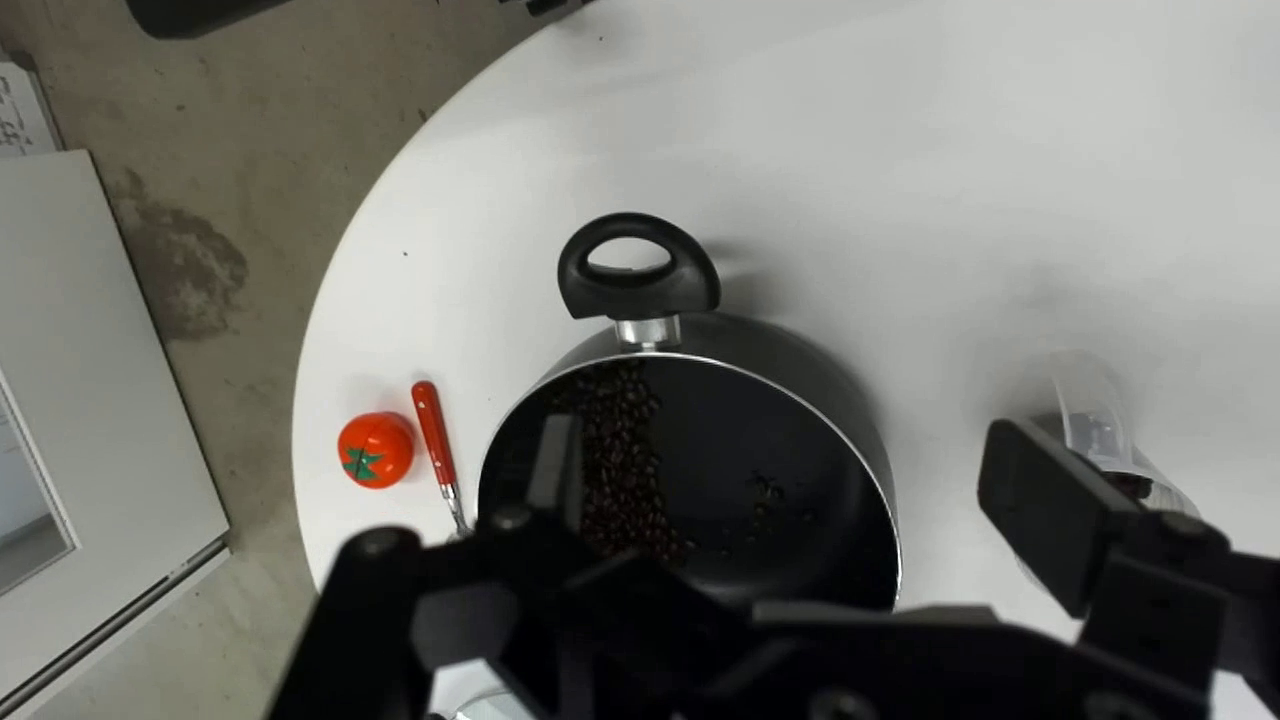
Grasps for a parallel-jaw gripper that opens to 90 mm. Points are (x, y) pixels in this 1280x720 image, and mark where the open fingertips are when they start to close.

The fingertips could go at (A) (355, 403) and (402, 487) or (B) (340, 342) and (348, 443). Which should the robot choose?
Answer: A

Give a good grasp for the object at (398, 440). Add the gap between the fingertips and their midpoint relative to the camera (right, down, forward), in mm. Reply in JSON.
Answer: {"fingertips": [[352, 404], [416, 482]], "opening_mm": 80, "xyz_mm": [-205, 67, 591]}

